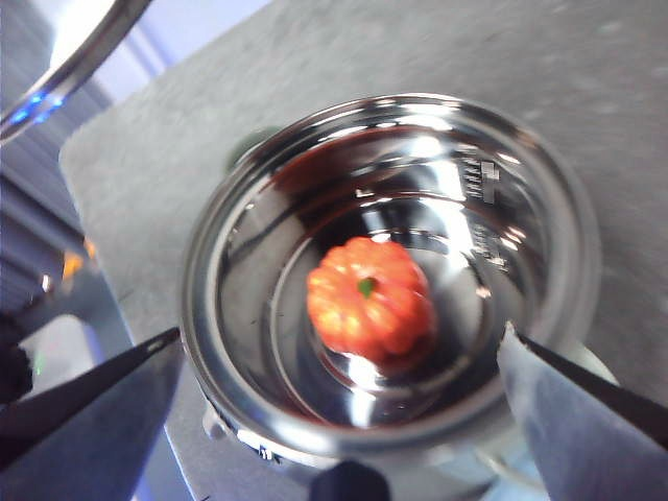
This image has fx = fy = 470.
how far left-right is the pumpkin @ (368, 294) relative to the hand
From here, 16mm right.
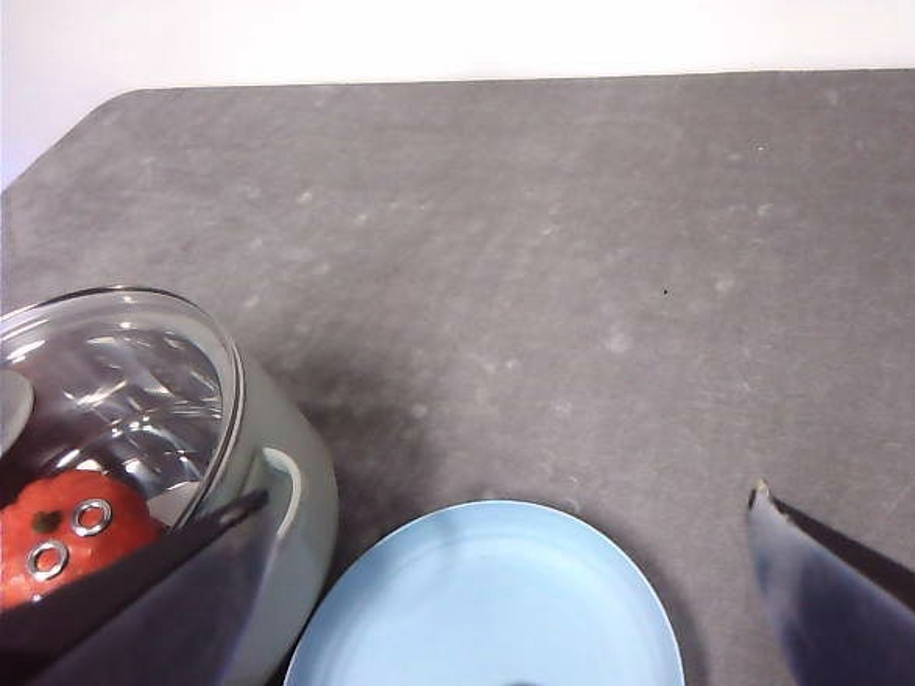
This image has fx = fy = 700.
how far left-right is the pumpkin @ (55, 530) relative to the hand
From here, 222mm left.
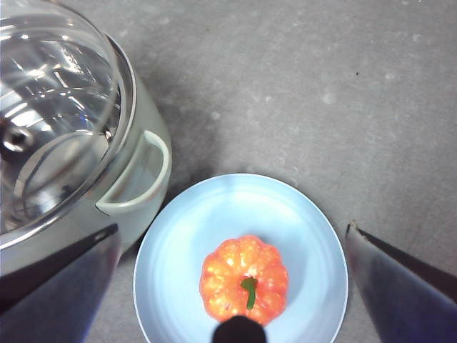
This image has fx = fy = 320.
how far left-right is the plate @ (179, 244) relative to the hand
From here, 57mm left.
